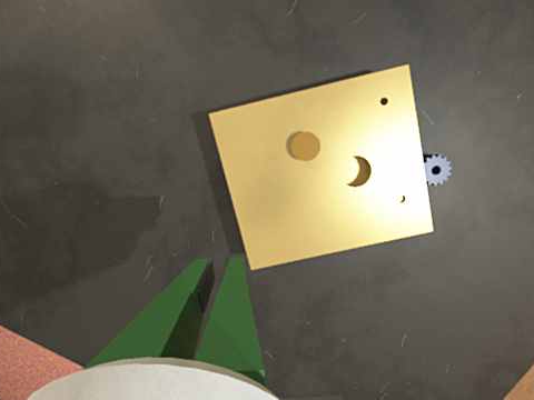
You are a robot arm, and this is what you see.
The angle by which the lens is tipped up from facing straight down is 11 deg.
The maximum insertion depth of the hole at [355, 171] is 1.6 cm.
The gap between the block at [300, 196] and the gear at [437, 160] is 1.0 cm.
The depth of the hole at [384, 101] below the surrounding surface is 1.3 cm.
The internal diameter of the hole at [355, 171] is 2.8 cm.
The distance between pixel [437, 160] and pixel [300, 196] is 14.0 cm.
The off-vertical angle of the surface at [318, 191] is 90 deg.
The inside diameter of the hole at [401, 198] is 0.8 cm.
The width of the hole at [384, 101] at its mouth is 0.7 cm.
